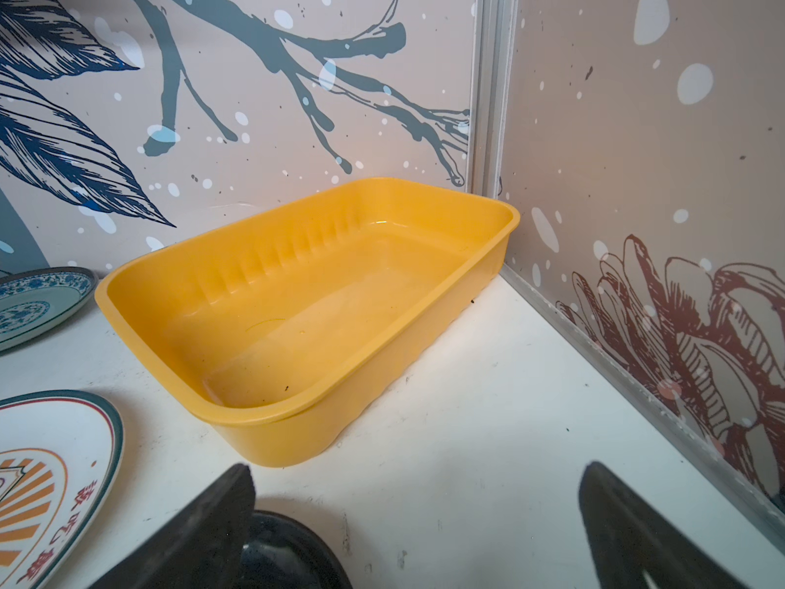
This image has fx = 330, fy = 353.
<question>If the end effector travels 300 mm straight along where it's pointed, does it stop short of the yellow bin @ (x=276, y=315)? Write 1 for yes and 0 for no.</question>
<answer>0</answer>
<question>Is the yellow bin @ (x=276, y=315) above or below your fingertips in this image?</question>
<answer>above</answer>
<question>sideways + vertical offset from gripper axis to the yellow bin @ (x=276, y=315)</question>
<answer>left by 13.7 cm, down by 8.4 cm</answer>
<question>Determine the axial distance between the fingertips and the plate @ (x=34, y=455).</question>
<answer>roughly 9.4 cm</answer>
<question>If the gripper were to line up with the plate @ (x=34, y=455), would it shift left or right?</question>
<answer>left</answer>
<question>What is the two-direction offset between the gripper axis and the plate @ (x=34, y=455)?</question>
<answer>left by 25.8 cm, down by 10.7 cm</answer>
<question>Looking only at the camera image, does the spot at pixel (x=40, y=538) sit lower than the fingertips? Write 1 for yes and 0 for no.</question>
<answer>1</answer>
